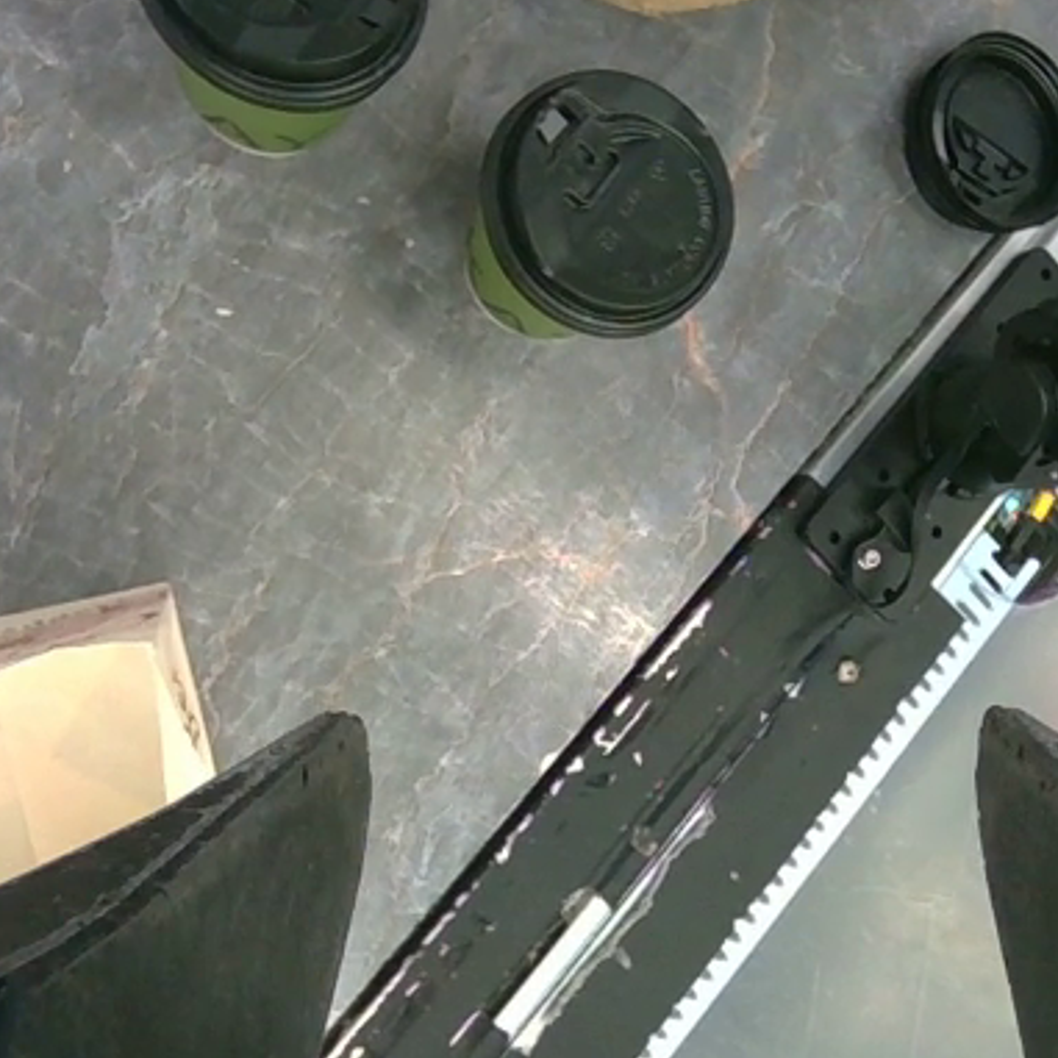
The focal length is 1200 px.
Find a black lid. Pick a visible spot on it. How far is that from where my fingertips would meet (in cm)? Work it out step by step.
Where the fingertips would meet: at (667, 732), depth ≈ 14.9 cm
Black lid: at (995, 134), depth ≈ 57.9 cm
Ahead = object depth − fingertip depth = 57.9 − 14.9 = 43.0 cm
Right of the fingertips ≈ 15.3 cm
Down from the fingertips ≈ -23.5 cm
Straight-line distance = √(ahead² + right² + down²) = √(43.0² + 15.3² + (-23.5)²) = 51.3 cm
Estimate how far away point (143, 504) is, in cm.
46.2
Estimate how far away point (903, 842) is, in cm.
59.3
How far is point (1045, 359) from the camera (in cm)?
47.4
